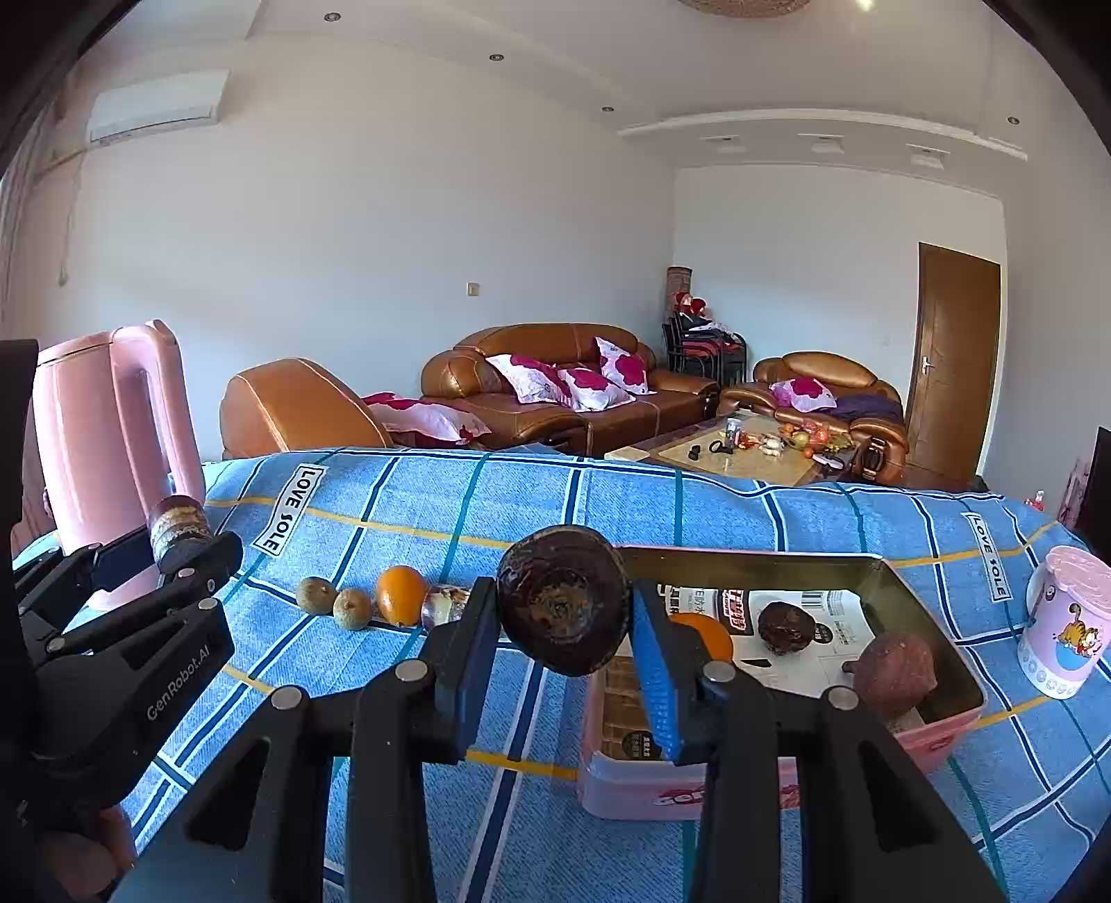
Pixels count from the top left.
Question: A person stands across from the camera looking straight at it. To that person, is the brownish-red fruit at 893,675 on the left or right side of the dark brown round fruit at 561,581?
Answer: Left

Question: The brownish-red fruit at 893,675 would linger in the frame longest under a pan in which direction, left or right?
Answer: Right

